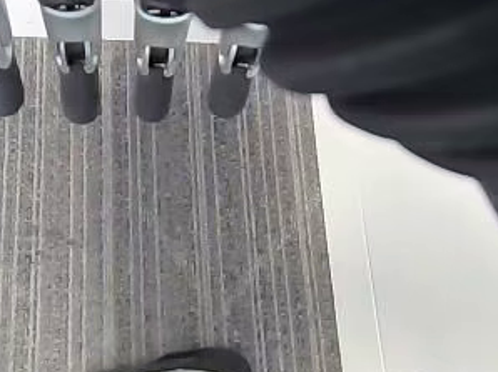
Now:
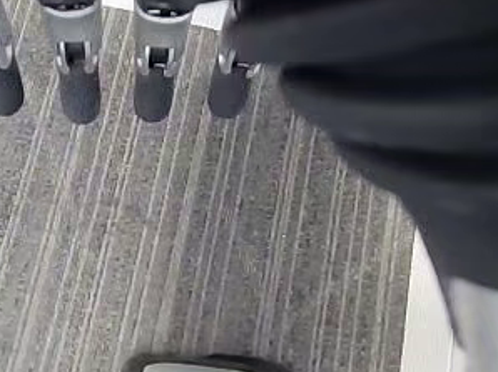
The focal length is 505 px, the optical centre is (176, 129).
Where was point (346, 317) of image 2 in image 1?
[278, 287]
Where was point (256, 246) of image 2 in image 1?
[182, 240]
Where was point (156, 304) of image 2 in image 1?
[97, 321]
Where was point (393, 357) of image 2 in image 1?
[328, 313]
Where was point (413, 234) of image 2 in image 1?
[321, 195]
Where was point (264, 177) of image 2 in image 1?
[177, 172]
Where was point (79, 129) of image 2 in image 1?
out of view
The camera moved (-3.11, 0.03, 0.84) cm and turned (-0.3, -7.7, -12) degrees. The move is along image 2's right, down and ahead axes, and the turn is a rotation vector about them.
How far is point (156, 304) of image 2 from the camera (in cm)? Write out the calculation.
Same point in image 1: (97, 321)
Lens distortion: small
With the camera's turn undone = (97, 321) rotated by (0.3, 7.7, 12) degrees = (128, 302)
Disparity in x = 128 - 156 = -28 px
Pixels from centre = 128 - 176 = -48 px
Depth = (focal length × move right - pixels from centre × move ahead) / disparity = (505 × (-3.11) - (-48) × 0.84) / (-28) = (-1570.55 - (-40.32)) / (-28) = -1530.23 / (-28) = 54.7 cm
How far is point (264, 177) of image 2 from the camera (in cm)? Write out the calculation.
Same point in image 1: (177, 172)
Lens distortion: small
With the camera's turn undone = (177, 172) rotated by (0.3, 7.7, 12) degrees = (236, 176)
Disparity in x = 236 - 264 = -28 px
Pixels from centre = 236 - 176 = 60 px
Depth = (focal length × move right - pixels from centre × move ahead) / disparity = (505 × (-3.11) - 60 × 0.84) / (-28) = (-1570.55 - 50.4) / (-28) = -1620.95 / (-28) = 57.9 cm
